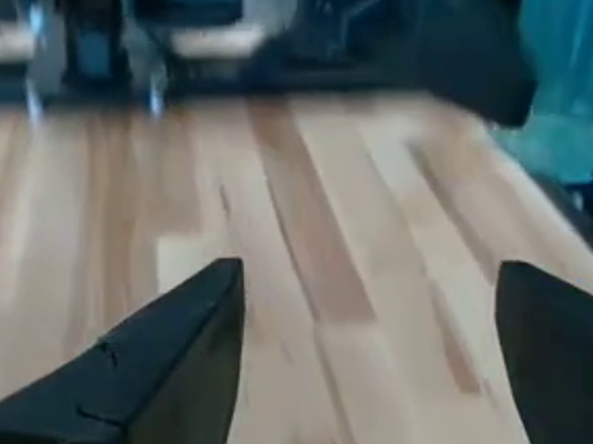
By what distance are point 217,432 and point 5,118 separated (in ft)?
1.858

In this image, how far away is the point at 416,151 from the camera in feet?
1.929

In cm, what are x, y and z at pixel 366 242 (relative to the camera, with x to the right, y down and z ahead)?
(5.1, 1.4, 48.2)

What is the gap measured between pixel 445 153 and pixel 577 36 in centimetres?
47.9

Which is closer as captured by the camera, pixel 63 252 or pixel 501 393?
pixel 501 393

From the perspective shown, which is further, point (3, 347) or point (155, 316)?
point (3, 347)

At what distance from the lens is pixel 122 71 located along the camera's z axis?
61.4 centimetres

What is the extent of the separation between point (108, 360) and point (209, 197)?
44.6 cm

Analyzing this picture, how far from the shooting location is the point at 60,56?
0.629 m

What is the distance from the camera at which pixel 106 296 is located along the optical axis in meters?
0.425

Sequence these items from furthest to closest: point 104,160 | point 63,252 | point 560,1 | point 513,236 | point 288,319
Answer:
point 104,160 > point 513,236 > point 63,252 > point 288,319 > point 560,1

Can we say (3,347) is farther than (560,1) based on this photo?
Yes

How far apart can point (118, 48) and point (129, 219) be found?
0.198 meters

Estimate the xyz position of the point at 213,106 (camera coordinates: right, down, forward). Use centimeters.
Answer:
(-7.7, -11.0, 62.9)

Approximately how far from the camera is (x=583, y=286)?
0.459 metres

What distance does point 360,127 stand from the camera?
616 mm

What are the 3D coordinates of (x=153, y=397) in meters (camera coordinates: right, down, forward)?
(-0.013, 0.016, 0.064)

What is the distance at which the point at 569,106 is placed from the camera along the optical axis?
0.123 m

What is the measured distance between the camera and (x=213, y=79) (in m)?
0.633

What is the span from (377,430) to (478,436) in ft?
0.179

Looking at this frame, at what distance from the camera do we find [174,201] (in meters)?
0.506

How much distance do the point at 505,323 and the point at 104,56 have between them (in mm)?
556

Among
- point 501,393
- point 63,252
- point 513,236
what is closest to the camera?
point 501,393
